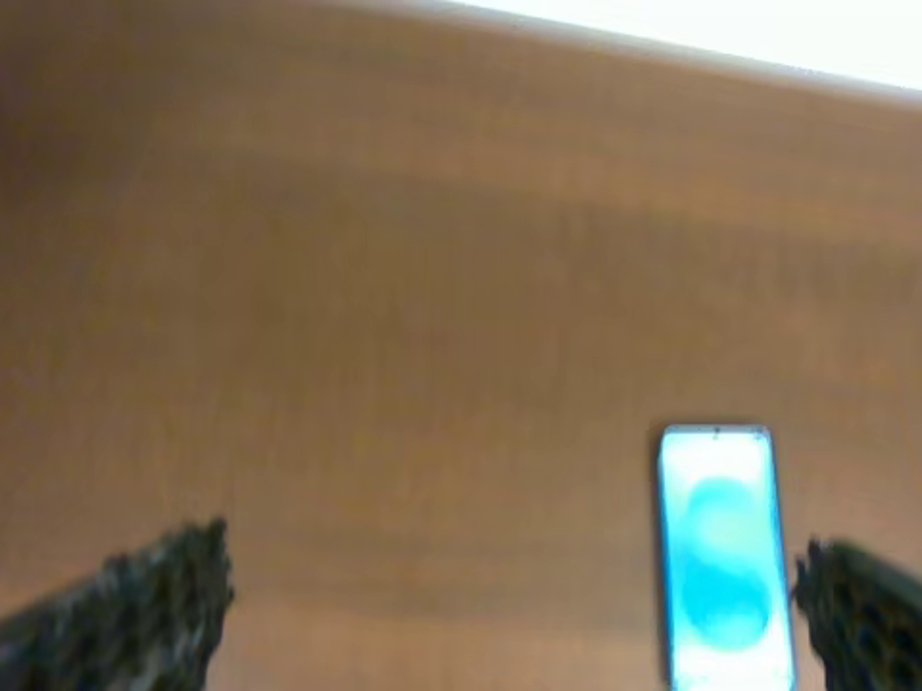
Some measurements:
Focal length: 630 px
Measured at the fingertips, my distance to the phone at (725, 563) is 320 millimetres.
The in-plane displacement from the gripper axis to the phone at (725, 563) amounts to 119 millimetres to the right and 211 millimetres down.
